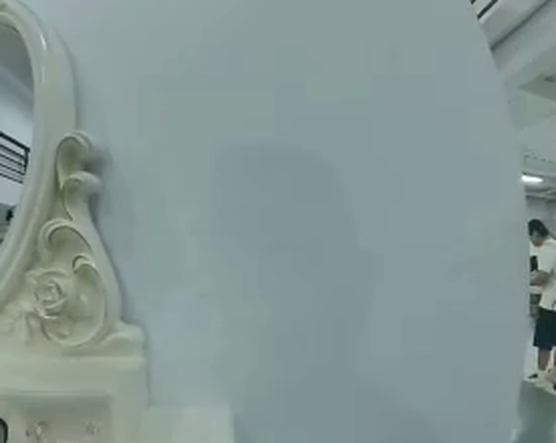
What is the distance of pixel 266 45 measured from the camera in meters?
0.49

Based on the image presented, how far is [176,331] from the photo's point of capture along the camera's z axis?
39.9 cm

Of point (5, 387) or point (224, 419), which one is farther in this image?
point (224, 419)

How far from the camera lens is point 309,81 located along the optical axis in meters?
0.49

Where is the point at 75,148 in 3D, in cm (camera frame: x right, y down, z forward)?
(-27.7, -12.1, 37.7)

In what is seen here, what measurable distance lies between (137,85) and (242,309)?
1.256 ft

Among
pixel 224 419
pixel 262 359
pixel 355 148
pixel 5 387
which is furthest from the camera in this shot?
pixel 355 148

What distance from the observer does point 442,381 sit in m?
0.44

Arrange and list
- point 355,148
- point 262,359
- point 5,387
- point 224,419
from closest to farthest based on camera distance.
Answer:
point 5,387
point 224,419
point 262,359
point 355,148

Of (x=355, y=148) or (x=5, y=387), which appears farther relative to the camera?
(x=355, y=148)

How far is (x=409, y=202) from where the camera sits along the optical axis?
48.0 cm

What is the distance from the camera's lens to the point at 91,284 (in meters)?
0.36

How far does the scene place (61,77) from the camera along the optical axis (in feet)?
1.31

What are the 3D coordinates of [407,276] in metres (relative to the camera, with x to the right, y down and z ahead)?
(0.196, 0.075, 0.459)

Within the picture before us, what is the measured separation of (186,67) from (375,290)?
0.44 metres

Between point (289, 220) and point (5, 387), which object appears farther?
point (289, 220)

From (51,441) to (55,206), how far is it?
1.054 feet

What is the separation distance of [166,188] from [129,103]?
0.15 metres

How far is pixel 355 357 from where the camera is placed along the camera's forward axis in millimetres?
426

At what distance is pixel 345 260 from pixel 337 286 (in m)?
0.04

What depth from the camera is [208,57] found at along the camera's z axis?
0.47 m

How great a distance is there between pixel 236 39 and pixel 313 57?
122 millimetres

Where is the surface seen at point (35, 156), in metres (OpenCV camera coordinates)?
(-0.337, -0.116, 0.356)
